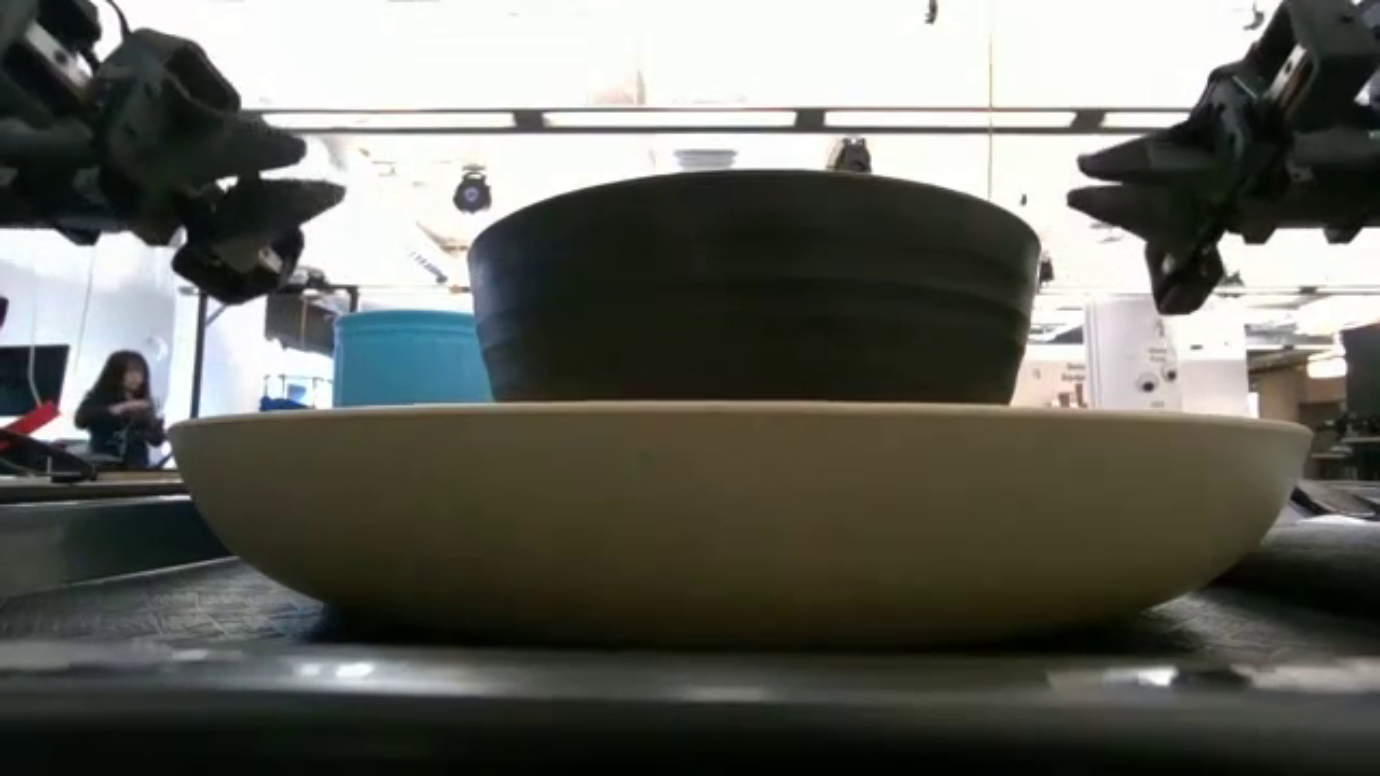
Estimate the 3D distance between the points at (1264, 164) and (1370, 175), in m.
0.053
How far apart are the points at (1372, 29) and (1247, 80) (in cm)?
7.0
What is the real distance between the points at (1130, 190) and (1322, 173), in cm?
8.6
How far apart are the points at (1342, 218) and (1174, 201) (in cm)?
7.7
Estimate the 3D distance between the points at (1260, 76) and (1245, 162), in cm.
9.9
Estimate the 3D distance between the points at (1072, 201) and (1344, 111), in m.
0.123
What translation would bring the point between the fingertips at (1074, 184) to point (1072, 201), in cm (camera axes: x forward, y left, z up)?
0.7, -0.2, -0.8
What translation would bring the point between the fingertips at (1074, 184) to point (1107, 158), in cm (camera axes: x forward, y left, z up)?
-1.8, -0.9, 1.0
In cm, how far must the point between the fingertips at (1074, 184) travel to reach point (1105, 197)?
2.3
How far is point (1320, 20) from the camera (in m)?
0.321
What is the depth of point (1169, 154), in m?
0.384
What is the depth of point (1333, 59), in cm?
30.8
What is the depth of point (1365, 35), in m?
0.312
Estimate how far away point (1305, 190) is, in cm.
36.5
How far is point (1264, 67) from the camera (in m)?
0.398
